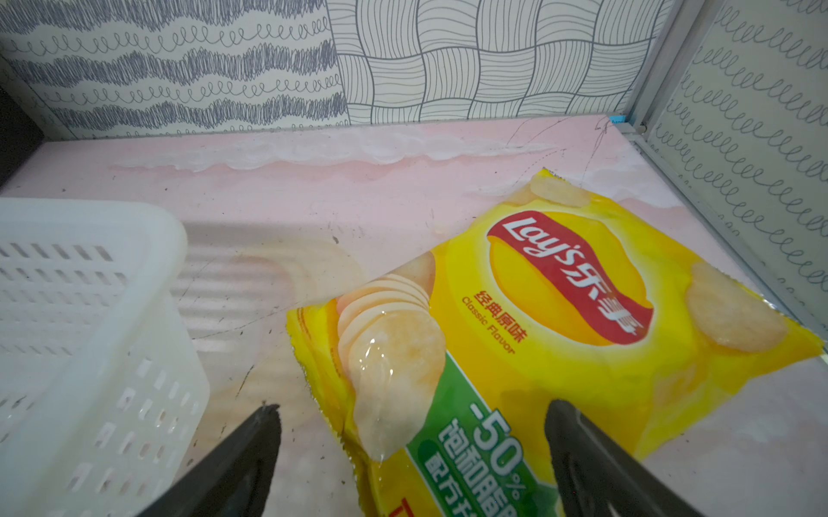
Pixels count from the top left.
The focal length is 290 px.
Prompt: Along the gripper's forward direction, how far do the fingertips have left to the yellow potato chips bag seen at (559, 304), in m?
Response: 0.041 meters

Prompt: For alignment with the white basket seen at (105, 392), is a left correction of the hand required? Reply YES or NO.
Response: YES

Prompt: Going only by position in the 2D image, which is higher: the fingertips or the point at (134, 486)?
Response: the fingertips

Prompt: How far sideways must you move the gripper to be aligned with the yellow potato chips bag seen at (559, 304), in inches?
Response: right by 2.5 inches

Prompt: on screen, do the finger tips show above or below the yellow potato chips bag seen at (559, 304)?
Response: below

